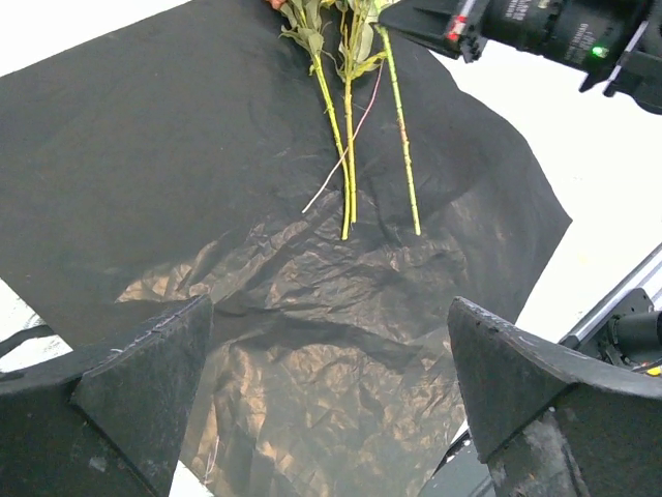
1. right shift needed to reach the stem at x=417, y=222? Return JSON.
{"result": true}
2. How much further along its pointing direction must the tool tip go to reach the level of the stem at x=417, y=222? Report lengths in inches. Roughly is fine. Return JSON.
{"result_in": 9}
